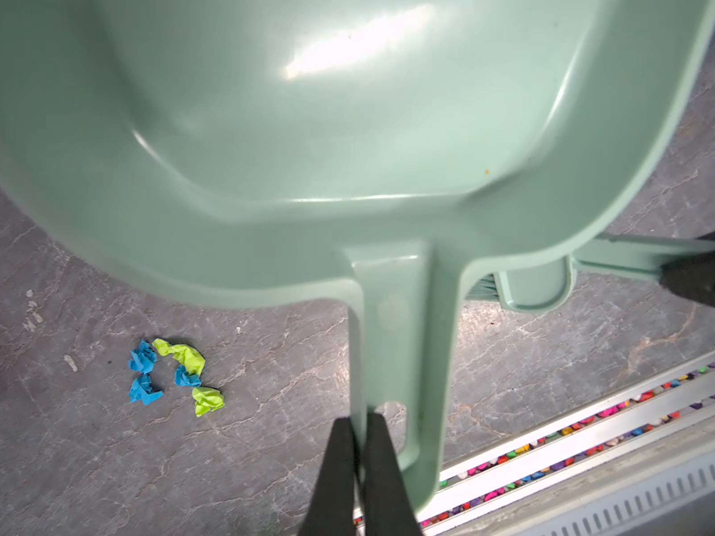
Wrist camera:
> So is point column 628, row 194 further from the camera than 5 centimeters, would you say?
Yes.
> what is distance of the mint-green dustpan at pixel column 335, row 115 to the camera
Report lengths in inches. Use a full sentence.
The z-distance from the camera to the mint-green dustpan at pixel column 335, row 115 is 2.9 inches.
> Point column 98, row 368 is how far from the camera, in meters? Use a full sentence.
The depth of point column 98, row 368 is 0.280 meters.
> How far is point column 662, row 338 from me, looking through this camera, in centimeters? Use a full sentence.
In camera coordinates, point column 662, row 338 has a depth of 29.0 centimeters.
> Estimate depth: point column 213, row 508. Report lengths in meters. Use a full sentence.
From where the picture was taken, point column 213, row 508 is about 0.301 meters away.
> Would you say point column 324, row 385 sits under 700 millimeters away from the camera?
Yes.
